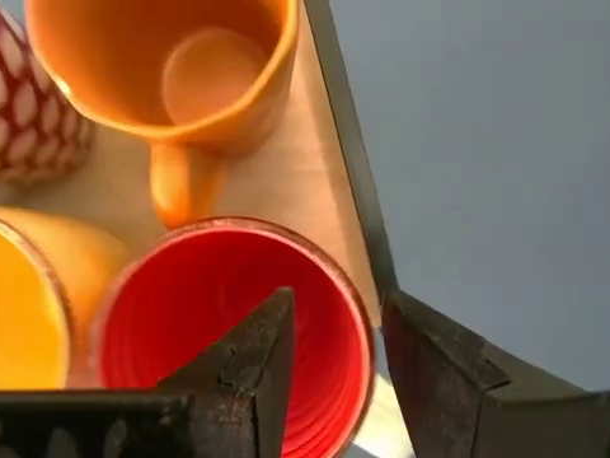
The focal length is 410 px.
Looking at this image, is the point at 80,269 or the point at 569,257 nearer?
the point at 80,269

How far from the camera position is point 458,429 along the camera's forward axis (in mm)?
66

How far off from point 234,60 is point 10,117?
113mm

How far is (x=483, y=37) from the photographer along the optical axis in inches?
14.54

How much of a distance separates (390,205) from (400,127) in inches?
2.76

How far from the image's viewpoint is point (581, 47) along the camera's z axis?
0.369m

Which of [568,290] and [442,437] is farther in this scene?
[568,290]

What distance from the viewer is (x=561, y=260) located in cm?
37.2

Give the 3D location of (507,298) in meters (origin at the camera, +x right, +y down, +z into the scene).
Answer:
(0.184, 0.063, 0.373)

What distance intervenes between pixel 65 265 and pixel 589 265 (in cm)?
41.4

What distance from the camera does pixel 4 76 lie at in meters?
0.142

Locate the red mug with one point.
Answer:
[210, 332]

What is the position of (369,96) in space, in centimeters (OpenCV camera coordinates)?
(5.7, -11.9, 37.0)

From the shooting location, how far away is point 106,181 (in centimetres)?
22.4

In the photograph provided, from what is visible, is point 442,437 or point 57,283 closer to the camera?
point 442,437

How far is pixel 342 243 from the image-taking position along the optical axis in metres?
0.223

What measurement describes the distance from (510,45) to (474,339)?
1.248 ft

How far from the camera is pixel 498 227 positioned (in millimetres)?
372
